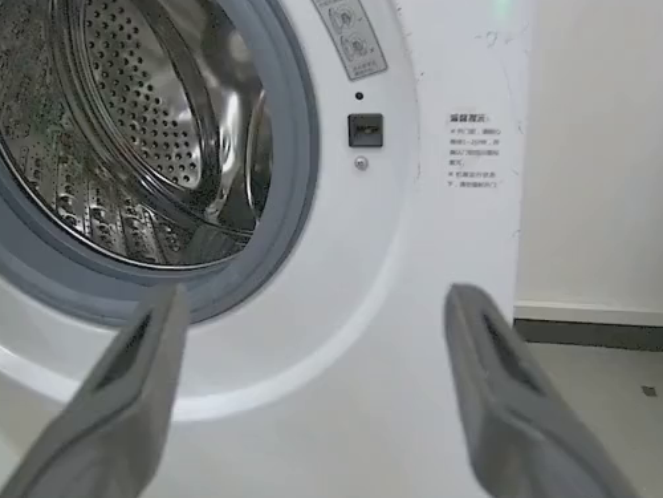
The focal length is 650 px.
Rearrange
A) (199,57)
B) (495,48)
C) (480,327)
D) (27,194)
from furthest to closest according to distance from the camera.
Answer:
(199,57) → (27,194) → (495,48) → (480,327)

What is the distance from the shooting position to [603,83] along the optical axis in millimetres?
821

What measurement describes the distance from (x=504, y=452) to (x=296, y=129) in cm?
36.0

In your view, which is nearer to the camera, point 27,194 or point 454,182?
point 454,182

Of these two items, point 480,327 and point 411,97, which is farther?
point 411,97

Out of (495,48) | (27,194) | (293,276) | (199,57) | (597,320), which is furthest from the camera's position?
(597,320)

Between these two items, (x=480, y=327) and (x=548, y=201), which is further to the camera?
(x=548, y=201)

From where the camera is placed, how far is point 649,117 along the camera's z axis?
0.826 metres

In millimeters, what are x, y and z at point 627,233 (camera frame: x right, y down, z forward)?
(401, -22, 895)

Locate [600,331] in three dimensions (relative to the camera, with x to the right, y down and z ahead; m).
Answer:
(0.395, 0.121, 0.969)

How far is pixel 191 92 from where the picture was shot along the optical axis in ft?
2.738

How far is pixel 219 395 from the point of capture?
537 millimetres

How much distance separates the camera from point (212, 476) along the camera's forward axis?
1.838 feet

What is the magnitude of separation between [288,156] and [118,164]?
52.6 centimetres

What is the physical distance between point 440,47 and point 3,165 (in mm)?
418

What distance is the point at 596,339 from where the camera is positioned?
976 mm

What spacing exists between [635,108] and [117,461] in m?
0.872

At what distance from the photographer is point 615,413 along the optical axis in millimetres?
864

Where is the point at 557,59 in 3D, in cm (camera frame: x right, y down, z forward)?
(27.9, -23.4, 82.0)

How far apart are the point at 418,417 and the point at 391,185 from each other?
179 mm

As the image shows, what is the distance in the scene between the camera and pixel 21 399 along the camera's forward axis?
57.2 cm

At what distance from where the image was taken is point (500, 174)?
0.393 metres

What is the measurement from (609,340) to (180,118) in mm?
691
